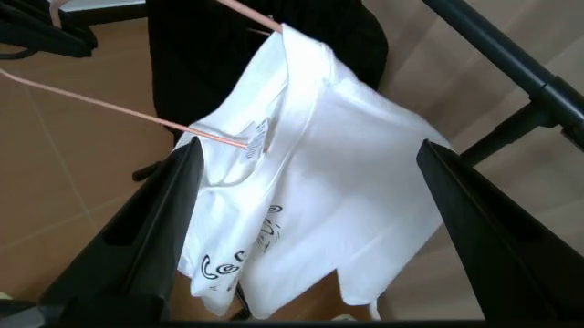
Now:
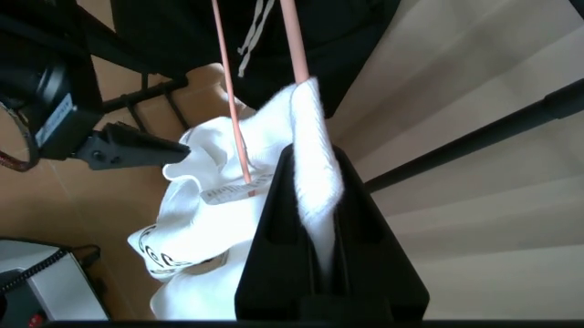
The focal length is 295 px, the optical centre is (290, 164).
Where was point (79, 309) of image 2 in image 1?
out of view
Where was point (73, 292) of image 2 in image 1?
out of view
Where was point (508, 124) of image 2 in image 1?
[475, 152]
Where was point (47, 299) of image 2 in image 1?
out of view
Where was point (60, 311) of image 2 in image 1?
out of view
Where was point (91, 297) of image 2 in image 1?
out of view
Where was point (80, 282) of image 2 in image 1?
out of view
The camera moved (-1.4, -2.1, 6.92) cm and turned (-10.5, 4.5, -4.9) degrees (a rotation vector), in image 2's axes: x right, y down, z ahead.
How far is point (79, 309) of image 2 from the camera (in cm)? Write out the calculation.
In image 1: out of view, so can't triangulate
Depth by eye: about 75.7 cm
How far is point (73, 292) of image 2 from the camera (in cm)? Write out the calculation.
In image 1: out of view, so can't triangulate
Depth by eye: about 76.7 cm
